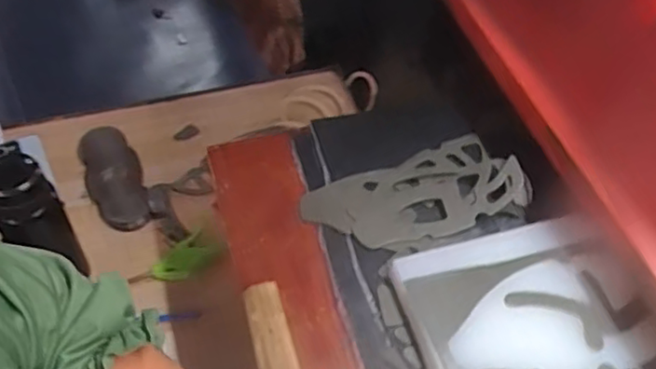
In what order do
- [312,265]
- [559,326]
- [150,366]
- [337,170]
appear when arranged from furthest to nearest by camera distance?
[337,170]
[312,265]
[559,326]
[150,366]

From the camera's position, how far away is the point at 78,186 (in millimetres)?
1019

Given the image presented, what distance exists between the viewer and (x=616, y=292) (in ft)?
1.861

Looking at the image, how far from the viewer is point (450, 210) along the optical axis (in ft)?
2.132

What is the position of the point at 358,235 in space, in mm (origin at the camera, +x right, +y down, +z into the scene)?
(30, 50, 637)

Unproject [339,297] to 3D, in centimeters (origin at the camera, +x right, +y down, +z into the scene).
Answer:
(1.1, 10.4, 60.0)

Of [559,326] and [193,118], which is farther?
[193,118]

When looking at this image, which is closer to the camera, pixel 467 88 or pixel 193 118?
pixel 467 88

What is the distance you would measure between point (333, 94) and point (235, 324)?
1.532ft

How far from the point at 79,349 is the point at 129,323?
0.043 meters

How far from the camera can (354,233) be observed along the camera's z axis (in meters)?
0.638

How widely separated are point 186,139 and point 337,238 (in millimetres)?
516

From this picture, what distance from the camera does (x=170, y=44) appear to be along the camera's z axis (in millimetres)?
1573

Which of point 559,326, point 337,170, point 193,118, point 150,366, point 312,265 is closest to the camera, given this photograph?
point 150,366

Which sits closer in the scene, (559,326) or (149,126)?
(559,326)

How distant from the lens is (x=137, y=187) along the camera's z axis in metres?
0.993

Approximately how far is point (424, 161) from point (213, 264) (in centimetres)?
35.6

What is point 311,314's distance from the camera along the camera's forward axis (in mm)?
589

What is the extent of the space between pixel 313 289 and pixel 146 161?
1.815 ft

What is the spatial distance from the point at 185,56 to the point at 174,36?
2.44 inches

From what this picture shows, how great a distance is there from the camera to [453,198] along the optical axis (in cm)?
65.7

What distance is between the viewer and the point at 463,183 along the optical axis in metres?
0.674

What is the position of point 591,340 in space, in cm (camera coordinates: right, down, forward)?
(21.7, 12.9, 53.8)
